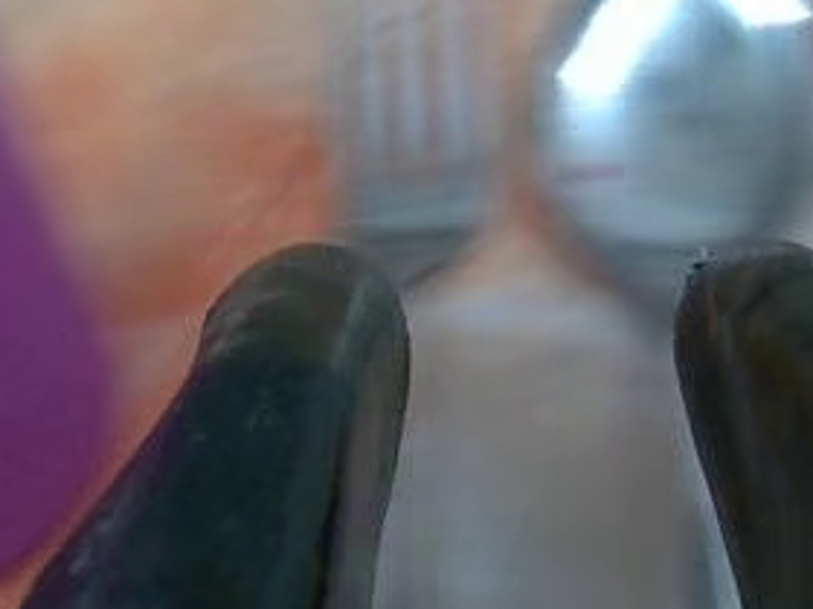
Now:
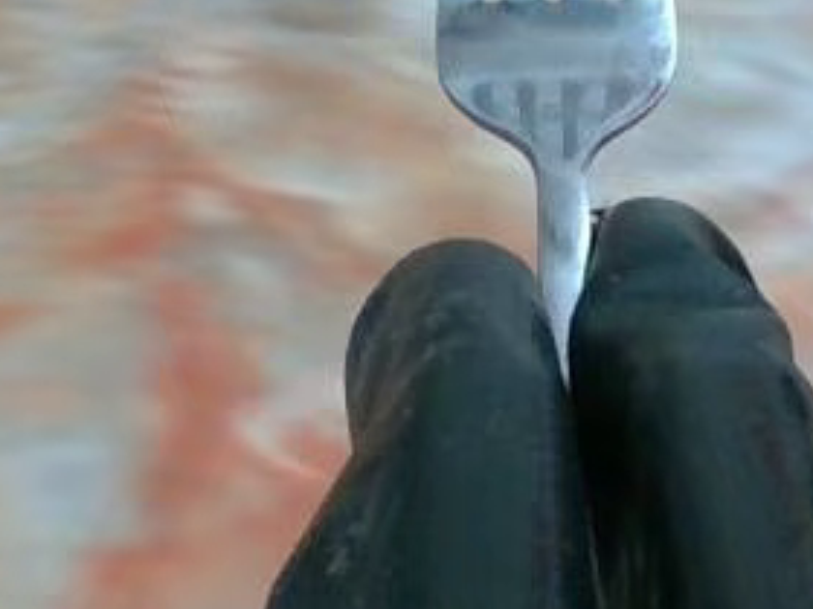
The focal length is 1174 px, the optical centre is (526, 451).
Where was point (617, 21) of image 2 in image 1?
moved
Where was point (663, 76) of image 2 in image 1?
moved
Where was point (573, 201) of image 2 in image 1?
moved
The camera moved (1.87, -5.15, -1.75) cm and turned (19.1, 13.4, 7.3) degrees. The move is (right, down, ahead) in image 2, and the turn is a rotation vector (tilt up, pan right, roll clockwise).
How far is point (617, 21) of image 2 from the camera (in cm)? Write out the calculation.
In image 1: it moved, so can't triangulate
Estimated depth: about 11.1 cm
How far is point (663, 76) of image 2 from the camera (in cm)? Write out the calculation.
In image 1: it moved, so can't triangulate
Estimated depth: about 11.1 cm
